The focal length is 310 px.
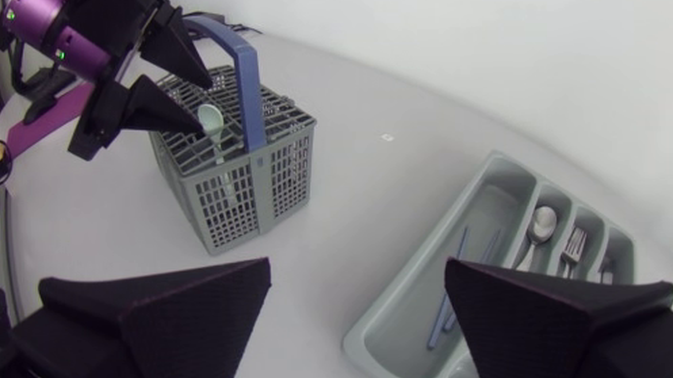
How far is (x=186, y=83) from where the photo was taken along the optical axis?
0.347 meters

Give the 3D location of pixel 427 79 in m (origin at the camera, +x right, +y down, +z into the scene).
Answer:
(0.217, -0.268, 0.694)

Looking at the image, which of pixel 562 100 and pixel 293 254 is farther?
pixel 562 100

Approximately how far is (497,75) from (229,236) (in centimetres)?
61.1

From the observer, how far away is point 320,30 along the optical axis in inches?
32.20

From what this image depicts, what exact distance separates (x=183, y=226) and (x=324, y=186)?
0.192 metres

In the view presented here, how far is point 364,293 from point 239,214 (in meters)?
0.149

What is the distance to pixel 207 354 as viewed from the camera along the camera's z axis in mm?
60

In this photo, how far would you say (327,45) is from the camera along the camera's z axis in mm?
832

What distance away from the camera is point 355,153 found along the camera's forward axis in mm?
473

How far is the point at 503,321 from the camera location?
63mm

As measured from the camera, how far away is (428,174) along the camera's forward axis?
45.3 centimetres

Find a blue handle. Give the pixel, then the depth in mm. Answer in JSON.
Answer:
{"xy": [245, 87], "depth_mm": 224}

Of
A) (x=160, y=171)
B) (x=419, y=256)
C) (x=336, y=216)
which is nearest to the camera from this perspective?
(x=419, y=256)

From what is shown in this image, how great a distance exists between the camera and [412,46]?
0.673 meters

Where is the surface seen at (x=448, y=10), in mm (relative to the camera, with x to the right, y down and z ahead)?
(241, -397, 566)

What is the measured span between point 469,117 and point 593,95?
29.2 cm

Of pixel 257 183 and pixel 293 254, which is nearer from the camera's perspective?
pixel 257 183
